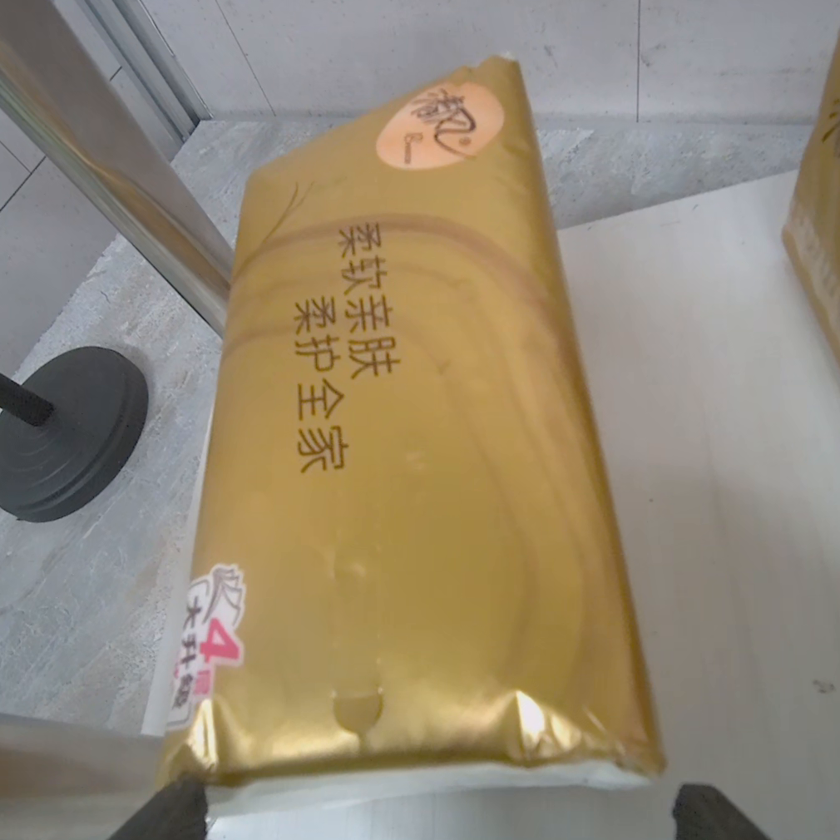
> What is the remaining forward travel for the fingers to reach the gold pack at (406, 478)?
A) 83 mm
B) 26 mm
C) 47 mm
B) 26 mm
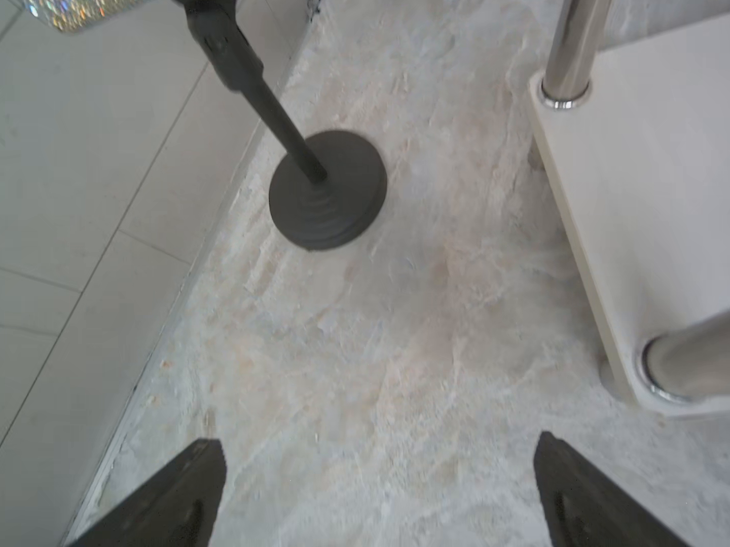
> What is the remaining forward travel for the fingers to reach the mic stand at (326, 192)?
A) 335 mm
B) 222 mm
B) 222 mm
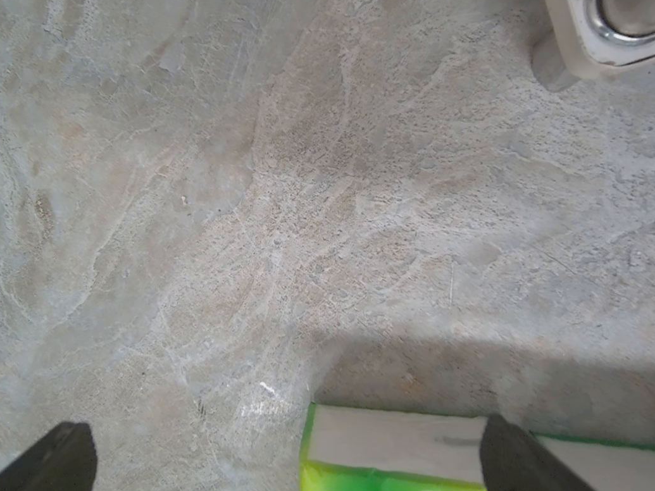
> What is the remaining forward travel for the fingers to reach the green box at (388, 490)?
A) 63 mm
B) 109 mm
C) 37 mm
C) 37 mm
